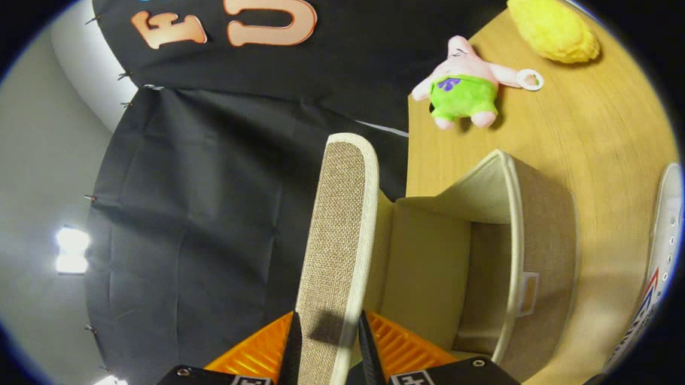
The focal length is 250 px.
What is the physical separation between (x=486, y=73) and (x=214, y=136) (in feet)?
3.24

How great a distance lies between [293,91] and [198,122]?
452 mm

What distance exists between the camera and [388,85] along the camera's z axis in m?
0.87

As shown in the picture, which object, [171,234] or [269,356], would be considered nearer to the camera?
[269,356]

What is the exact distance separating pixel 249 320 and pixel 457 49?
1.23 metres

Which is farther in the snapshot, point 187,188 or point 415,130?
point 187,188

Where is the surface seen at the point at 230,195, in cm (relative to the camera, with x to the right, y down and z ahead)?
(-43.9, 1.0, 90.3)

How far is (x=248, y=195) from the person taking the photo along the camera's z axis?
91.8 cm

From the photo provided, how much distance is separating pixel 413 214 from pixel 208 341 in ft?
3.40

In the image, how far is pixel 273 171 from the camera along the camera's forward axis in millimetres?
951

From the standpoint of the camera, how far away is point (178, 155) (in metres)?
0.89

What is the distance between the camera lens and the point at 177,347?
2.256 feet

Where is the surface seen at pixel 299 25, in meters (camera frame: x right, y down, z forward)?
(-0.119, -0.609, 0.598)

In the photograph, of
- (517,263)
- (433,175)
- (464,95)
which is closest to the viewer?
(517,263)

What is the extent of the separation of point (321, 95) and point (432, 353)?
1073 millimetres

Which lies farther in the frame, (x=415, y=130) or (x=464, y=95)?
(x=415, y=130)

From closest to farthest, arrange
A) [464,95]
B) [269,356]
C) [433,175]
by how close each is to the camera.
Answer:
[269,356] < [464,95] < [433,175]

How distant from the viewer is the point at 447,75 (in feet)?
1.28

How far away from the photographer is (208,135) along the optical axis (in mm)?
918

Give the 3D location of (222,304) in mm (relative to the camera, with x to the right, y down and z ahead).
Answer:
(-477, 508, 807)

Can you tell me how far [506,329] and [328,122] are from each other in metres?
1.05

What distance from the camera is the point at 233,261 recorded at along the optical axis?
0.86 m

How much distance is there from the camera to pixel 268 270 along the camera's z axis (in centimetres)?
88.6
